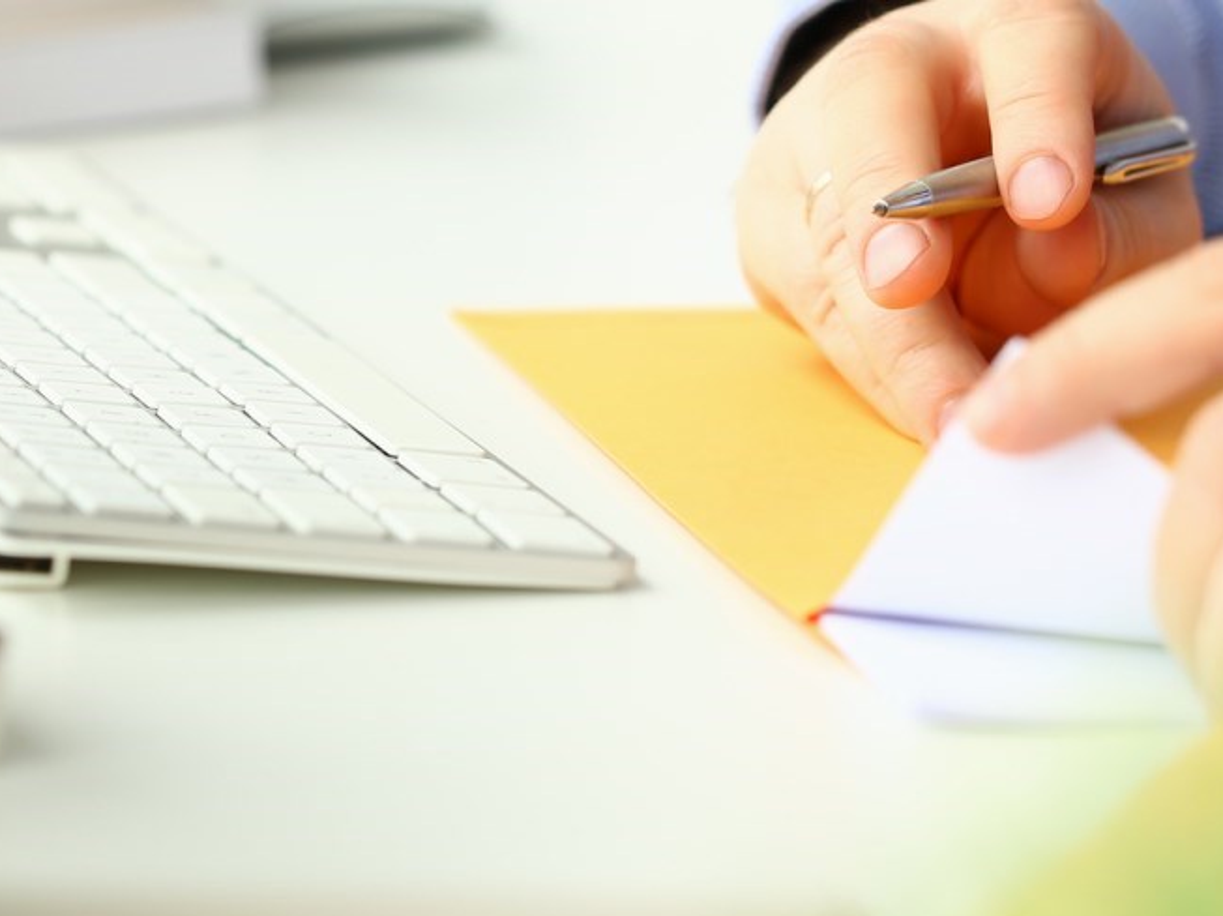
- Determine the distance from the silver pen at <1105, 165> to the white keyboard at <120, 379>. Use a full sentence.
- The estimated distance from the white keyboard at <120, 379> to the silver pen at <1105, 165> is 12.0 inches.
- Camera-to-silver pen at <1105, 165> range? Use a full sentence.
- In camera coordinates, the silver pen at <1105, 165> has a depth of 43.8 inches.
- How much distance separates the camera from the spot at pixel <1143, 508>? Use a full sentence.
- The depth of the spot at pixel <1143, 508> is 34.2 inches.
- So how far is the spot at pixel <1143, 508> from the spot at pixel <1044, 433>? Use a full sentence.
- The vector from the spot at pixel <1143, 508> to the spot at pixel <1044, 433> has a length of 1.2 inches.
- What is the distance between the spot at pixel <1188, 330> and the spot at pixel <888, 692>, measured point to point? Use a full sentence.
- A string stretched from the spot at pixel <1188, 330> to the spot at pixel <888, 692> would measure 4.2 inches.
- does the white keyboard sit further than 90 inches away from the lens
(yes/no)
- no
